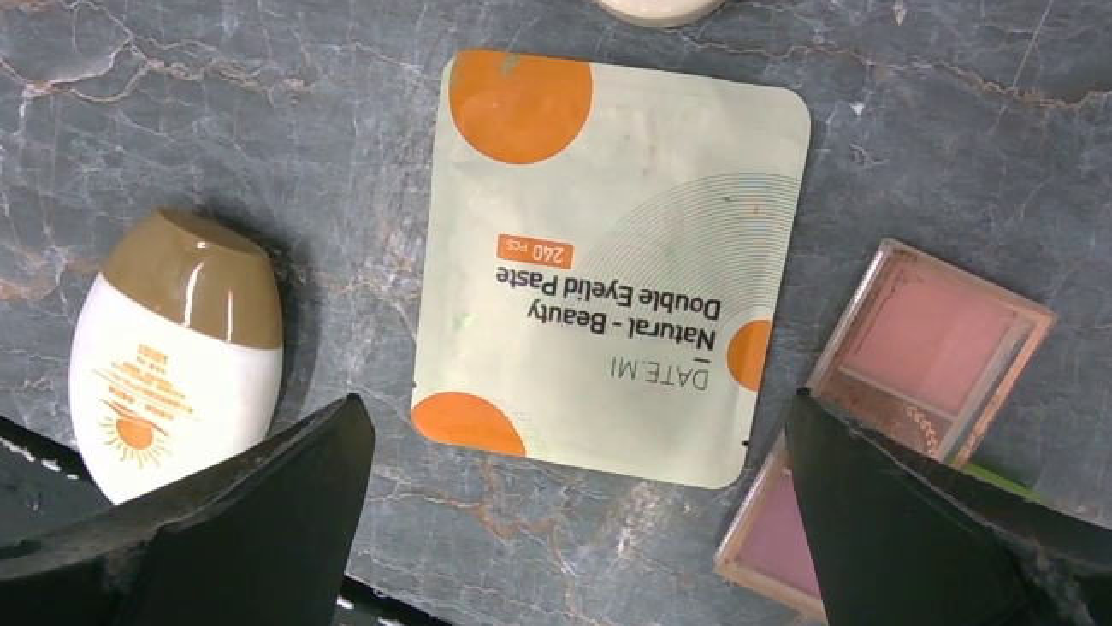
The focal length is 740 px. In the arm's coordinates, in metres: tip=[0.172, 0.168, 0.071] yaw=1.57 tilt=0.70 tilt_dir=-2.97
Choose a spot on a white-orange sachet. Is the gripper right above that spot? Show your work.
White-orange sachet: pixel (616, 257)
Going straight down, the gripper lands at: (610, 345)
Offset right in the picture ≈ 0.002 m
Offset up in the picture ≈ 0.025 m
Picture right, in the arm's axes = (cos(yaw), sin(yaw)) = (cos(1.57), sin(1.57)) = (0.001, 1.000)
Picture up, in the arm's axes = (-sin(yaw), cos(yaw)) = (-1.000, 0.001)
Move = offset right * picture right + offset up * picture up = 0.002 * (0.001, 1.000) + 0.025 * (-1.000, 0.001) = (-0.025, 0.002) m
New position = tip + move = (0.172, 0.168) + (-0.025, 0.002) = (0.147, 0.170) m
Length of the move = sqrt((-0.025)^2 + 0.002^2) = 0.025 m
Lined up (within 0.02 m)? 0.025 >= 0.02, so no
